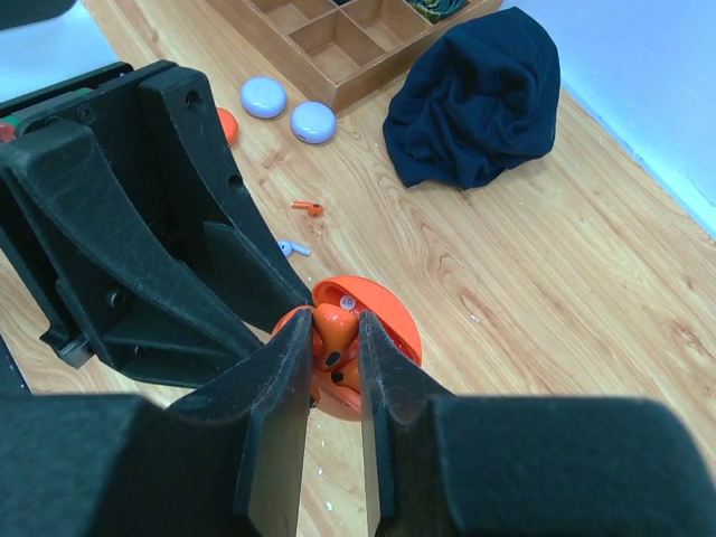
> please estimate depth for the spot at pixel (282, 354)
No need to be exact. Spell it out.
Ten centimetres.
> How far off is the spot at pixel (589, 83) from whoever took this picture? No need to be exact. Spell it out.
Sixty-one centimetres.
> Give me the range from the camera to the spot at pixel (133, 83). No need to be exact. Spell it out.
Fourteen centimetres.
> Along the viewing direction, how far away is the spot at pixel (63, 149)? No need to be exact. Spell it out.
Eleven centimetres.
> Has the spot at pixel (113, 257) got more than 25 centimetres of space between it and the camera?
No.
